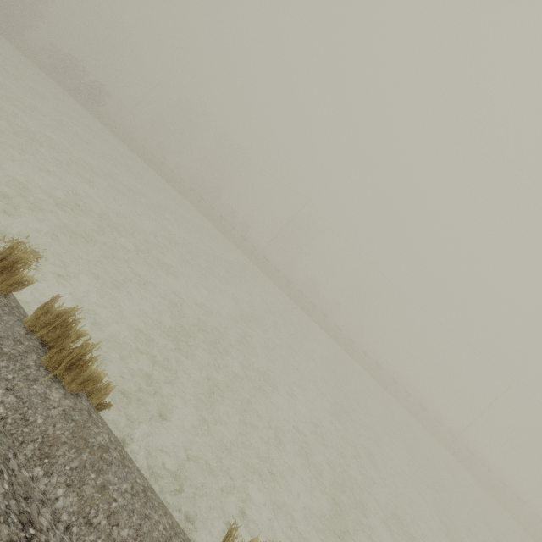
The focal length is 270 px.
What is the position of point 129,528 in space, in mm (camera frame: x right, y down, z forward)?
(-1172, 2130, 2238)

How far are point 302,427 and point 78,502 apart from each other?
7.73 meters

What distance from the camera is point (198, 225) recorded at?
82.3 ft

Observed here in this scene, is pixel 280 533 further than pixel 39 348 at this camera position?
Yes

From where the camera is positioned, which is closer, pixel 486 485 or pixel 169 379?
pixel 169 379

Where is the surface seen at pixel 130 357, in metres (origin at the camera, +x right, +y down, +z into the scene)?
(-2.86, 1.77, 5.54)

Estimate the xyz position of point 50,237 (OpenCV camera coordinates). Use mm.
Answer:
(-5543, -840, 6809)

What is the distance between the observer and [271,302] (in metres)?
21.2

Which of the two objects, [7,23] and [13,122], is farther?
[7,23]

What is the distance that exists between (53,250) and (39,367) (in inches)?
193

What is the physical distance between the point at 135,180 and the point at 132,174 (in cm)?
142

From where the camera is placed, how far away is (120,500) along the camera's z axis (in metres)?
2.36

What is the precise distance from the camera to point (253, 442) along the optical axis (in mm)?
6273

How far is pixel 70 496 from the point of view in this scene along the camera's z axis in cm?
213

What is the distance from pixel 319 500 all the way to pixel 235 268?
54.2 feet

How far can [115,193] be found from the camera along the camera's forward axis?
1419 centimetres

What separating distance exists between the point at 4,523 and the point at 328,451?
348 inches

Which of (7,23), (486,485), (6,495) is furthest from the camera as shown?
(7,23)

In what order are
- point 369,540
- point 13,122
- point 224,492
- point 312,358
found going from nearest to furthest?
point 224,492
point 369,540
point 13,122
point 312,358

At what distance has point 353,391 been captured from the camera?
57.3 ft
